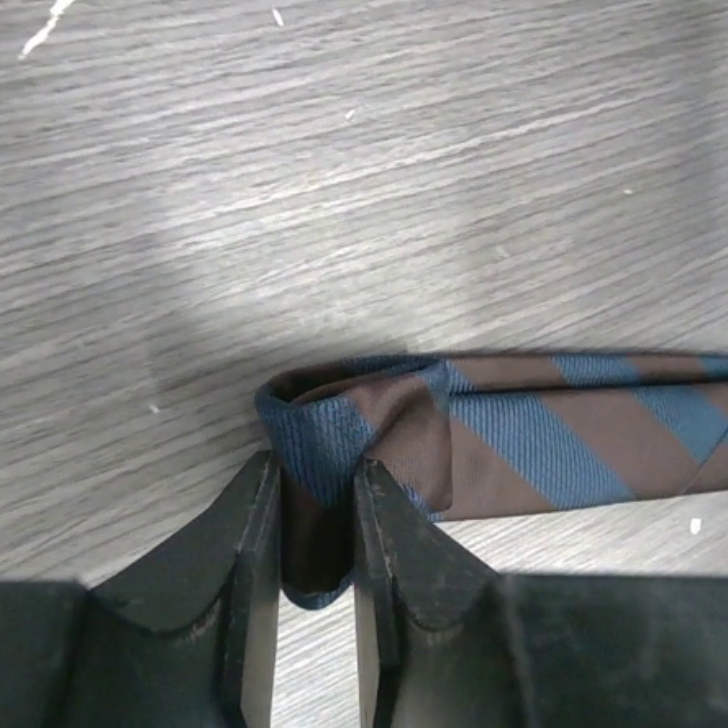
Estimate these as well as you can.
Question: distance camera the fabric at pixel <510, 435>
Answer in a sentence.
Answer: The range from the camera to the fabric at pixel <510, 435> is 19.0 cm.

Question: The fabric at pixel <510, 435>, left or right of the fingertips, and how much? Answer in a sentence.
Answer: Measured left/right from the fingertips, the fabric at pixel <510, 435> sits 5.3 cm to the right.

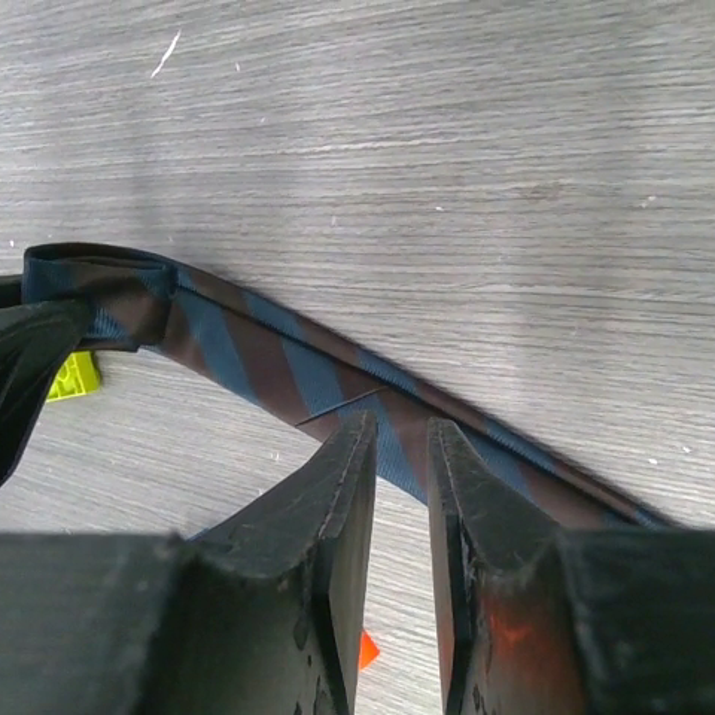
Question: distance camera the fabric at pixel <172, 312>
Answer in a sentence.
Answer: The range from the camera to the fabric at pixel <172, 312> is 29.1 cm.

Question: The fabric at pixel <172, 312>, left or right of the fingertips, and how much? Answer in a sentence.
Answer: Measured left/right from the fingertips, the fabric at pixel <172, 312> sits 10.5 cm to the left.

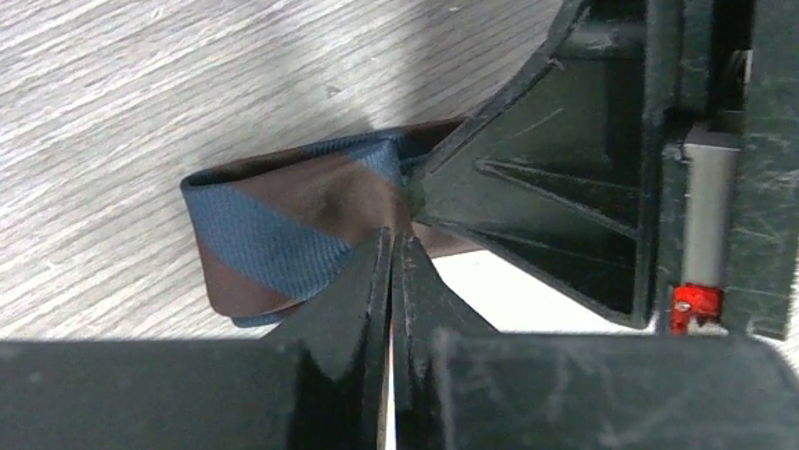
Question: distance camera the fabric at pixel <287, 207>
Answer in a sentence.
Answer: The range from the camera to the fabric at pixel <287, 207> is 15.3 cm.

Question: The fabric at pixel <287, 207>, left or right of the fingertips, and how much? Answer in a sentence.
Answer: Measured left/right from the fingertips, the fabric at pixel <287, 207> sits 2.5 cm to the left.

